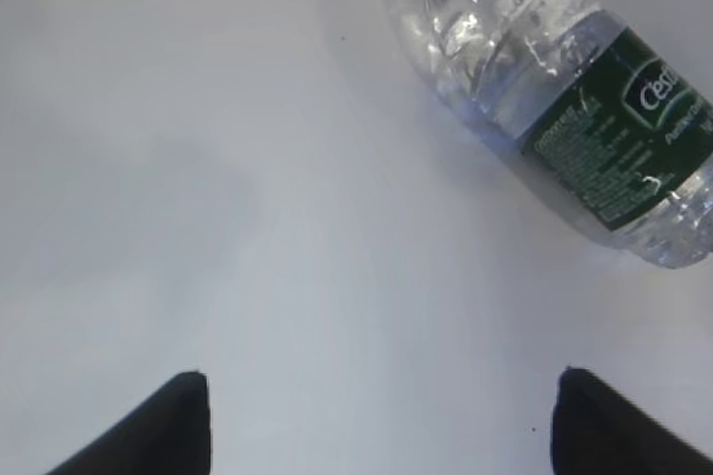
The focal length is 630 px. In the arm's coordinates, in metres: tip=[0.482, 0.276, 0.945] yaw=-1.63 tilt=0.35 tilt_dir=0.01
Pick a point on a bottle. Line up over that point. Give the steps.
Bottle: at (516, 44)
Going straight down, the gripper lands at: (383, 312)
Error right in the image: about 0.050 m
Error up in the image: about 0.108 m
Image right, in the arm's axes = (cos(yaw), sin(yaw)) = (cos(-1.63), sin(-1.63)) = (-0.059, -0.998)
Image up, in the arm's axes = (-sin(yaw), cos(yaw)) = (0.998, -0.059)
Move = error right * image right + error up * image up = 0.050 * (-0.059, -0.998) + 0.108 * (0.998, -0.059) = (0.105, -0.056) m
New position = tip + move = (0.482, 0.276) + (0.105, -0.056) = (0.587, 0.220) m
Length of the move = sqrt(0.105^2 + (-0.056)^2) = 0.119 m
Lined up to begin with (within 0.02 m)? 0.119 >= 0.02, so no
